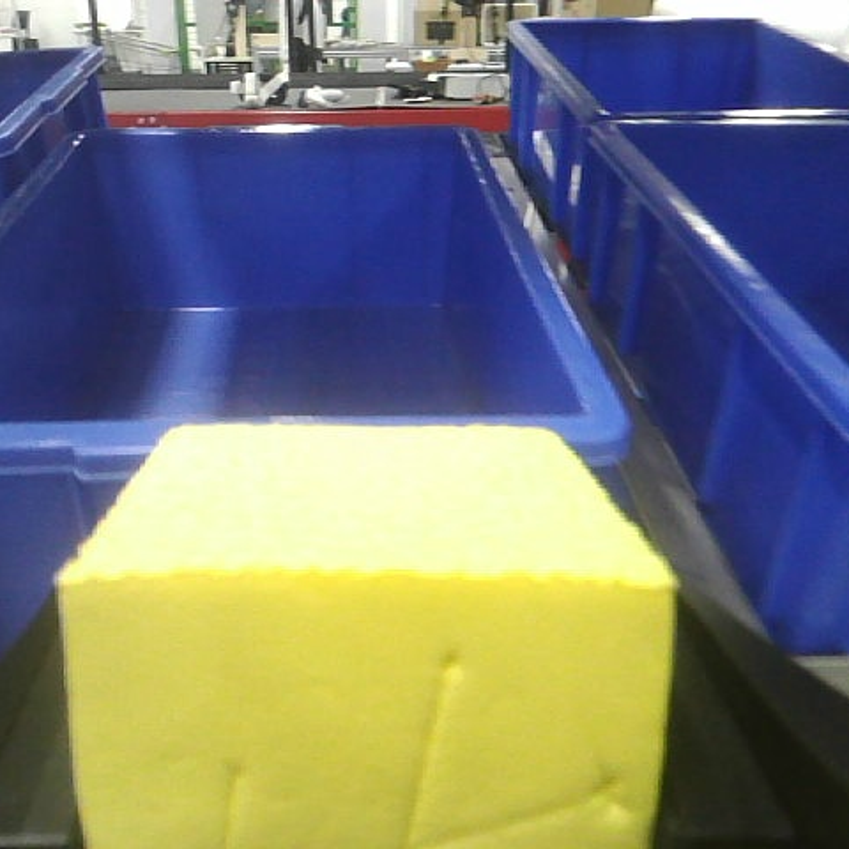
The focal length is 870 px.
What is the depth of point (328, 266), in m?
0.823
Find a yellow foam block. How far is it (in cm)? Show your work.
Position in the image: (349, 637)
Opposite edges: (66, 637), (671, 637)
Span in pixels = 671 − 66 = 605 px
True span ≈ 5.3 cm
Depth = focal length × true span / span in pixels = 870 × 5.3 / 605 = 7.6 cm
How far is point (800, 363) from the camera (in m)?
0.416
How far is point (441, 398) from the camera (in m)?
0.707
